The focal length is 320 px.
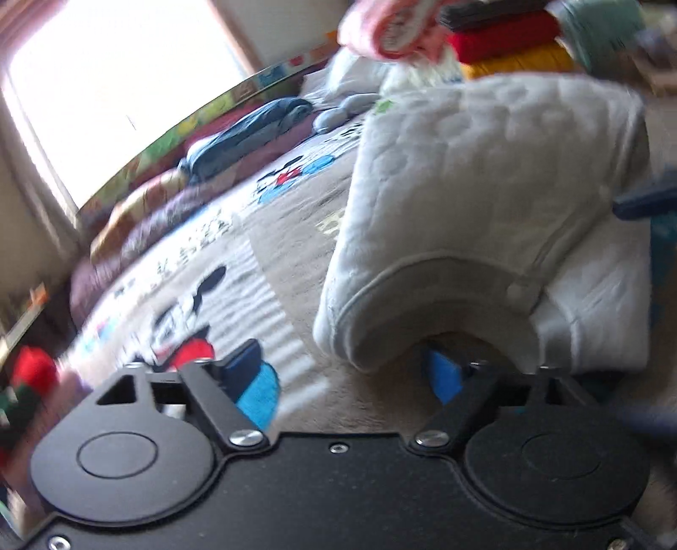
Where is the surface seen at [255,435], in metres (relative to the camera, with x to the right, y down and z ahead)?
(-0.018, 0.036, 0.060)

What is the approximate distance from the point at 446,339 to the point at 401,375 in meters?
0.030

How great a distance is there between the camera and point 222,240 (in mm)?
534

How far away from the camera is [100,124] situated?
1196 mm

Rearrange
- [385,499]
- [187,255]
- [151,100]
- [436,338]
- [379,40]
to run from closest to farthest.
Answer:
[385,499], [436,338], [187,255], [379,40], [151,100]

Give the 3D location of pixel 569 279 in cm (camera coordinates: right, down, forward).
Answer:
(10.2, 0.3, 11.3)

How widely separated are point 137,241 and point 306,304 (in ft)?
3.592

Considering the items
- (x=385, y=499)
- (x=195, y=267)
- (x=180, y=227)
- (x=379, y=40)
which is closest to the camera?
(x=385, y=499)

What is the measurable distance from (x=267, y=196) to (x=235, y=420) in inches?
24.08

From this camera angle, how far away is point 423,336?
162mm

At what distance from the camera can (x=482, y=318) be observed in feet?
0.480

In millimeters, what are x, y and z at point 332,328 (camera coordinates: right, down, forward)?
(-4, 27, 154)

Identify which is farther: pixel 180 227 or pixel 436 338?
pixel 180 227

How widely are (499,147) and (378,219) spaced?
0.239ft

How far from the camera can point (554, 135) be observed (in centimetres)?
11.9

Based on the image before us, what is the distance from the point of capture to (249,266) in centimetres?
37.2

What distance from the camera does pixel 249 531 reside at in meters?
0.035

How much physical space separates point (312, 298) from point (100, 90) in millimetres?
1855

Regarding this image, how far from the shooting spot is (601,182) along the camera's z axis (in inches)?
4.32

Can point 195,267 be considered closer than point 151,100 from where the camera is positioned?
Yes

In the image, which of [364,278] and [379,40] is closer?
[364,278]

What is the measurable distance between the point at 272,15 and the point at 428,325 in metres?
1.906

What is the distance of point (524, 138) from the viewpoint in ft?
0.416
